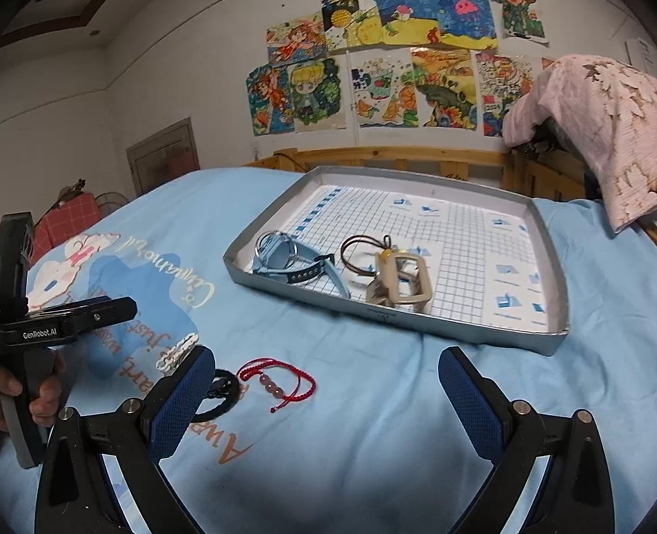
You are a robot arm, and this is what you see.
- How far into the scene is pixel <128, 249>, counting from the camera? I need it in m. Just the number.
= 0.298
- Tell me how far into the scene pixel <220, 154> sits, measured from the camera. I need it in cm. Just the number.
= 139.7
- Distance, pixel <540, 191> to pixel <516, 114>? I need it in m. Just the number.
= 0.289
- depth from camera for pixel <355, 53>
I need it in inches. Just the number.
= 35.0
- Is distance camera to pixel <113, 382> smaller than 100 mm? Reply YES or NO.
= NO
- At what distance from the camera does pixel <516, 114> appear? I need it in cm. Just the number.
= 66.8
